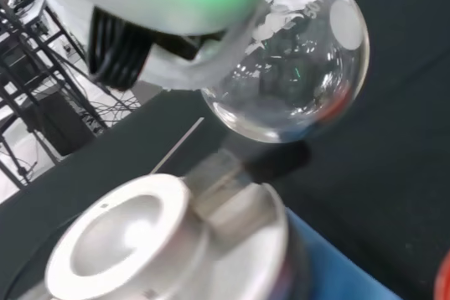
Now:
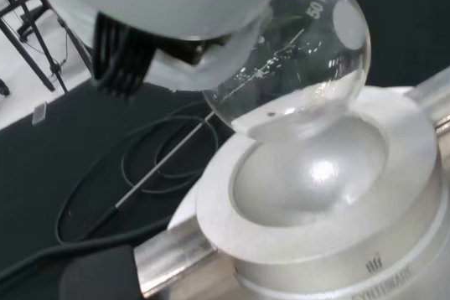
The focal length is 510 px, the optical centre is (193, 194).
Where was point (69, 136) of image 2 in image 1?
[14, 232]
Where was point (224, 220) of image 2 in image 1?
[62, 277]
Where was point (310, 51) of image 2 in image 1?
moved
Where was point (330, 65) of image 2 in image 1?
moved
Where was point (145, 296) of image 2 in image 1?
out of view
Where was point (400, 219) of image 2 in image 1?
[159, 259]
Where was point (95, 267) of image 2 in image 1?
out of view
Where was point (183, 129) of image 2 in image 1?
hidden
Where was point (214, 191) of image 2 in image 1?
[62, 257]
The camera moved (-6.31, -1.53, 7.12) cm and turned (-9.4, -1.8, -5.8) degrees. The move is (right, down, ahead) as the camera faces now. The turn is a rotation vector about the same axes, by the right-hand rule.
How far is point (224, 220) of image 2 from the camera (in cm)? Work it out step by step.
Match in image 1: (62, 277)
Lens distortion: small
With the camera's turn undone = (62, 277) rotated by (9.4, 1.8, 5.8) degrees = (77, 180)
Disparity in x = 77 − 224 = -147 px
Pixels from centre = 77 − 193 = -116 px
Depth = (focal length × move right − pixels from centre × move ahead) ÷ disparity = (510 × (-6.31) − (-116) × 7.12) ÷ (-147) = (-3218.1 − (-825.92)) ÷ (-147) = -2392.18 ÷ (-147) = 16.3 cm
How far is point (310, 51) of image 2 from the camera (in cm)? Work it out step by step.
Match in image 1: it moved, so can't triangulate
Depth ≈ 13.9 cm
